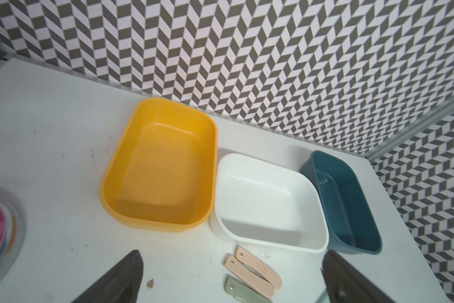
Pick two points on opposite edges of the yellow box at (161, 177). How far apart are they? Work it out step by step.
True size ≈ 24.7 cm
Endpoints: (145, 228), (186, 106)
Size in pixels = √((186 − 145)² + (228 − 106)²) = 129 px
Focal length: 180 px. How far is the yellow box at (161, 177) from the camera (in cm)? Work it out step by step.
Distance from the camera = focal length × true size / size in pixels = 180 × 24.7 / 129 = 34.5 cm
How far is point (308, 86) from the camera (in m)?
0.519
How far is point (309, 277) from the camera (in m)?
0.374
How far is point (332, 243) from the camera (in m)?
0.386
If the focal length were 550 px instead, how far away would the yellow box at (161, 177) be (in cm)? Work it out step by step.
Distance from the camera = focal length × true size / size in pixels = 550 × 24.7 / 129 = 105.3 cm
